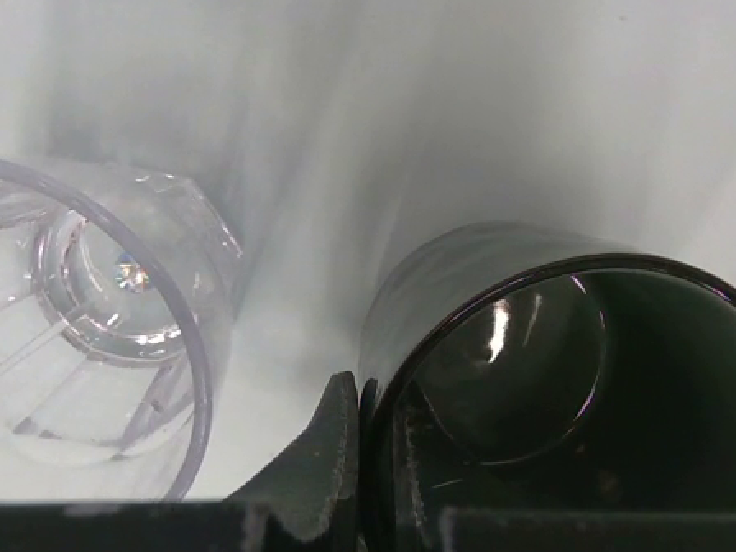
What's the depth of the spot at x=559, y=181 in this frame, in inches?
7.7 inches
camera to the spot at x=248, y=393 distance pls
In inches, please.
8.4 inches
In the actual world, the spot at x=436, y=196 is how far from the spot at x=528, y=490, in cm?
9.4 centimetres
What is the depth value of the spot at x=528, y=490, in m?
0.190 metres
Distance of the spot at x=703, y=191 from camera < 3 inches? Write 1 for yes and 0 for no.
0
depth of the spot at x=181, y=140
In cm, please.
19.3 centimetres
